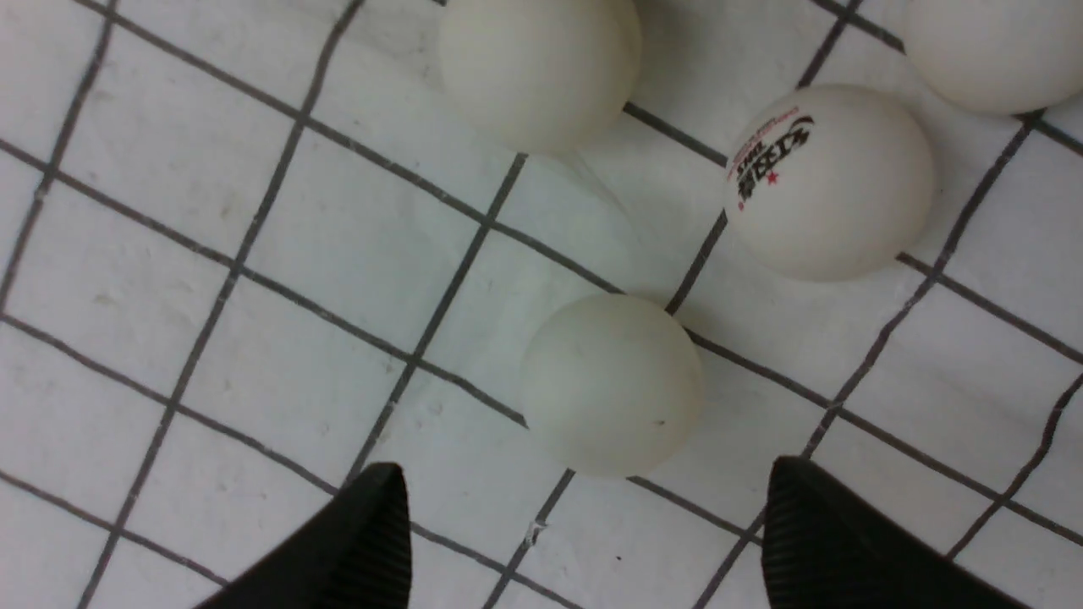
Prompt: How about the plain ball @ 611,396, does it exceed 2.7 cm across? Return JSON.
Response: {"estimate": true}

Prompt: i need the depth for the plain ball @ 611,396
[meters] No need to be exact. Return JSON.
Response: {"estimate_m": 0.16}

